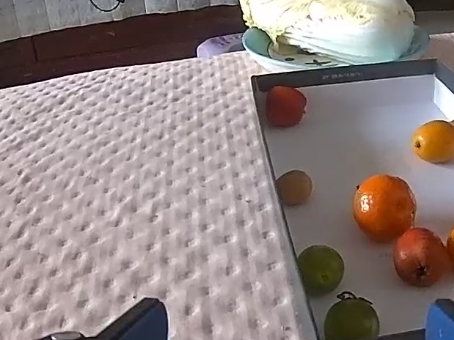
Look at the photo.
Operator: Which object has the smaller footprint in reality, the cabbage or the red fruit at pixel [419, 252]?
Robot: The red fruit.
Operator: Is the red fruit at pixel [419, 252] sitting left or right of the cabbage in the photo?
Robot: Right.
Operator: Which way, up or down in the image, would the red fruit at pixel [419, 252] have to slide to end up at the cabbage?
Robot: Up.
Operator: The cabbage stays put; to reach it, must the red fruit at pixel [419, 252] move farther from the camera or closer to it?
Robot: Farther.
